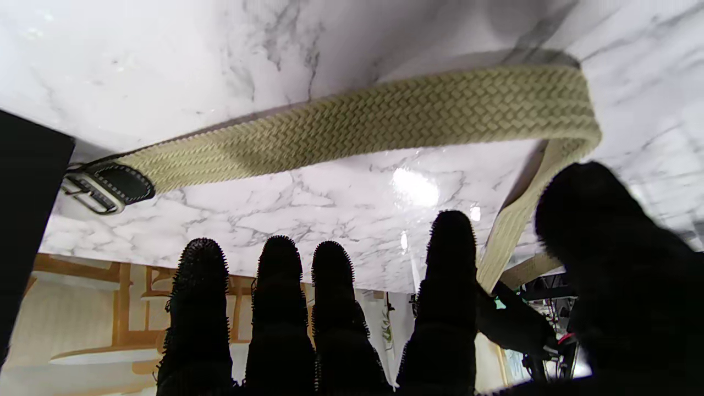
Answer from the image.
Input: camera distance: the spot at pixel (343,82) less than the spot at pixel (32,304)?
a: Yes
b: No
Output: a
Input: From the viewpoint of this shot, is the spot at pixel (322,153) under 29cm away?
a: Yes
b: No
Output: a
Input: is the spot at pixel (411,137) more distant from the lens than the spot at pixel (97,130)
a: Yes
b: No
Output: b
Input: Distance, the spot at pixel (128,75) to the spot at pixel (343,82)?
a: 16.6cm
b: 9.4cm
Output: b
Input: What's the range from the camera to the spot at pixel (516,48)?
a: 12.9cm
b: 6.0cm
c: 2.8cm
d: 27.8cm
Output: a
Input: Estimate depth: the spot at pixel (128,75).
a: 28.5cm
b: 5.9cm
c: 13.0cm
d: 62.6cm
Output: c
